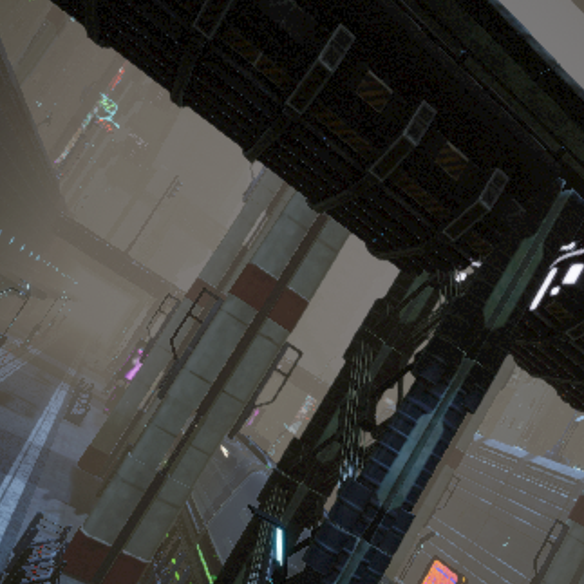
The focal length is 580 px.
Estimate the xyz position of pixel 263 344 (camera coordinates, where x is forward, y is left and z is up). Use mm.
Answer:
(17296, 823, -1674)

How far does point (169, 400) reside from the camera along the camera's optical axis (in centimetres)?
1655

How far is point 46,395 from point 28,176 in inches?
552

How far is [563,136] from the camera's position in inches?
315

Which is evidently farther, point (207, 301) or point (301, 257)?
point (207, 301)

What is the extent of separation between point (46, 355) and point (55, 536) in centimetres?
3947

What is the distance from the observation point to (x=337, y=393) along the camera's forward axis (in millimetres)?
10331

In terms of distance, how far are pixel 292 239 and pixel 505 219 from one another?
33.2ft

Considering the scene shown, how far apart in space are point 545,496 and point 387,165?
38.2 m

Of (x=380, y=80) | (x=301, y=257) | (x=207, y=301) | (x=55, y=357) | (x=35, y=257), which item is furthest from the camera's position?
(x=35, y=257)

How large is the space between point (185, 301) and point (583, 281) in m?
20.9

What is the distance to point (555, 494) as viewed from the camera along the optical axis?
3755 centimetres

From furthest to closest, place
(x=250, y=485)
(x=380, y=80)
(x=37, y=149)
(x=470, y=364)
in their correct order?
(x=37, y=149) > (x=250, y=485) > (x=470, y=364) > (x=380, y=80)

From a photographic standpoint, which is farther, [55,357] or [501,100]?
[55,357]

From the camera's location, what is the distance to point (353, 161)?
25.8 feet

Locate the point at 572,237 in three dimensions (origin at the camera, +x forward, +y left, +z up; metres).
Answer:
(8.69, -4.23, 0.76)

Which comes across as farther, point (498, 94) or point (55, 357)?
point (55, 357)

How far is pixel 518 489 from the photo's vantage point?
4091 centimetres

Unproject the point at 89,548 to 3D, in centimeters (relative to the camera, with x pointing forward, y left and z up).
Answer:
(1563, 562, -724)

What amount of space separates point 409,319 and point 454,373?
277 centimetres

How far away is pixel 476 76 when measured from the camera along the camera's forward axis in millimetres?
7621

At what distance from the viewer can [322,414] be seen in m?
10.2

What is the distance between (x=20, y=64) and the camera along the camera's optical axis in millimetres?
41380
